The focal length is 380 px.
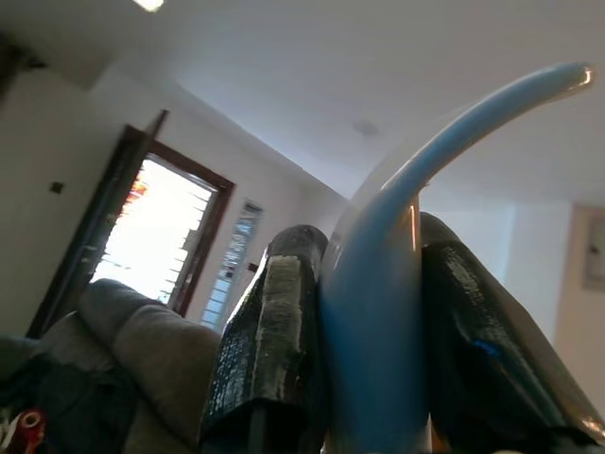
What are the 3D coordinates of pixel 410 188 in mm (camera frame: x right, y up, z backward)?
(19, 6, -67)

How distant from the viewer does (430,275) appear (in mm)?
67

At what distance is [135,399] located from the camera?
90.3 centimetres

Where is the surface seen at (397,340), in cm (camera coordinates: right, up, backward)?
(1.6, -2.0, -6.5)

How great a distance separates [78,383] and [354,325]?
1.019 metres

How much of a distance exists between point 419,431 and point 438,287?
25 mm

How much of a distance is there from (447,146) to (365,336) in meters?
0.035

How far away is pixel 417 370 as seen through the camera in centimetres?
6.5

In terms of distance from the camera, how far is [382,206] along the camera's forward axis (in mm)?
67

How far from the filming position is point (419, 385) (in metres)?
0.065

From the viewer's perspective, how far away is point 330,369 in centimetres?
6.7

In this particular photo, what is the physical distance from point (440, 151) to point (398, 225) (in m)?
0.014

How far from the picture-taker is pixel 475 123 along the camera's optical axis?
0.063 metres

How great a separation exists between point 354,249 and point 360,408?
28 mm

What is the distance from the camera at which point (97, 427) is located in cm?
80.2

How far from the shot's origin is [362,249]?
0.219ft

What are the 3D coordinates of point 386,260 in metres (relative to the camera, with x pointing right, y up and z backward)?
(0.015, -0.007, -0.067)
